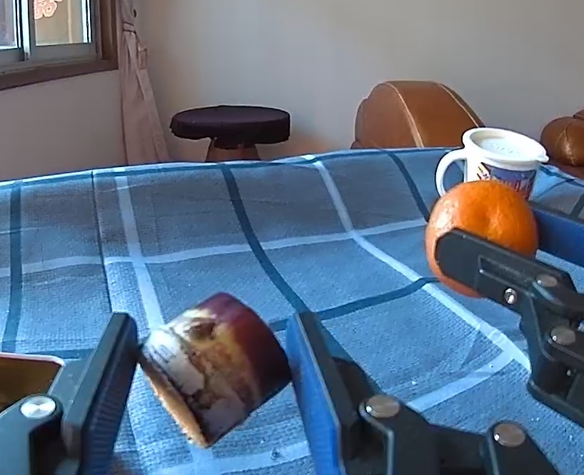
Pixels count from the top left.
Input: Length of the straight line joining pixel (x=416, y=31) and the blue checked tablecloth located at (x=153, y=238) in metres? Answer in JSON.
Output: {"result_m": 2.36}
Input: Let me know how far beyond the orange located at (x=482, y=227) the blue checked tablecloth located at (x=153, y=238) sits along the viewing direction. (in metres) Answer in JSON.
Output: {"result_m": 0.21}
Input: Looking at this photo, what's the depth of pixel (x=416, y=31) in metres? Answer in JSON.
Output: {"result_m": 2.24}
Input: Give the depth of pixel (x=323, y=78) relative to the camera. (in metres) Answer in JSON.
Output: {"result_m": 2.39}
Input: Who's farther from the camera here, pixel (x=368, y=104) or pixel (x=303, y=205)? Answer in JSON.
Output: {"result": "pixel (x=368, y=104)"}
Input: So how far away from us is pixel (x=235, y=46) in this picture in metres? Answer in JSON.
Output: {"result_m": 2.34}
